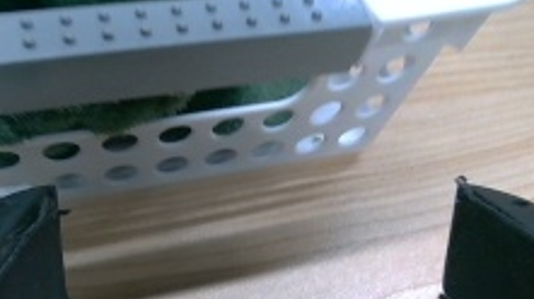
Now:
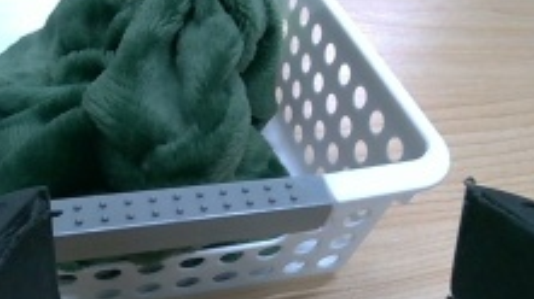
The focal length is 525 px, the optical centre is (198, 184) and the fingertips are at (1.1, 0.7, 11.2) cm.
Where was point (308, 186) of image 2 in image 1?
[337, 2]
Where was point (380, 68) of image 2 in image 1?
out of view
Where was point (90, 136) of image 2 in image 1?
out of view
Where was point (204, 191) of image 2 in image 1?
[182, 6]
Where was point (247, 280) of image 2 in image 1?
[249, 163]
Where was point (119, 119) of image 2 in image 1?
out of view
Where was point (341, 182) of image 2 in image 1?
out of view
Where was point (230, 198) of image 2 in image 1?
[223, 16]
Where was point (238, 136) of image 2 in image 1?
out of view
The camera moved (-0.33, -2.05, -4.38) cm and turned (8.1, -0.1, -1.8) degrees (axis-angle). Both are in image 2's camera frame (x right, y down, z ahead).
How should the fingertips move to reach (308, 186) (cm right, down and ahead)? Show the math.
Same point in image 1: (337, 2)
Lens distortion: small
With the camera's turn undone = (337, 2) rotated by (-8.1, 0.1, 1.8) degrees = (337, 86)
Shift in y = 86 − 186 = -100 px
Pixels from centre = 86 − 184 = -98 px
Depth = (focal length × move down − pixels from centre × move ahead) / shift = (525 × (-2.05) − (-98) × (-4.38)) / (-100) = (-1076.25 − 429.24) / (-100) = -1505.49 / (-100) = 15.1 cm
Right of the camera = (x − centre x) × depth / focal length = (308 − 198) × 15.1 / 525 = 3.2 cm
Down from the camera = (y − centre y) × depth / focal length = (186 − 184) × 15.1 / 525 = 0.1 cm
Offset = (right, down, depth) − fingertips = (3.2, 0.1, 15.1) − (1.1, 0.7, 11.2) = (2.1, -0.6, 3.9) cm
Between the fingers? no
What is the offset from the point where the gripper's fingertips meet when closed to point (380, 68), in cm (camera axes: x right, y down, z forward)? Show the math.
Same point in image 1: out of view, so can't triangulate
Depth by eye ≈ 18.9 cm
Right of the camera = (x − centre x) × depth / focal length = (380 − 198) × 18.9 / 525 = 6.6 cm
Down from the camera = (y − centre y) × depth / focal length = (68 − 184) × 18.9 / 525 = -4.2 cm
Offset = (right, down, depth) − fingertips = (6.6, -4.2, 18.9) − (1.1, 0.7, 11.2) = (5.5, -4.9, 7.7) cm
Between the fingers? no
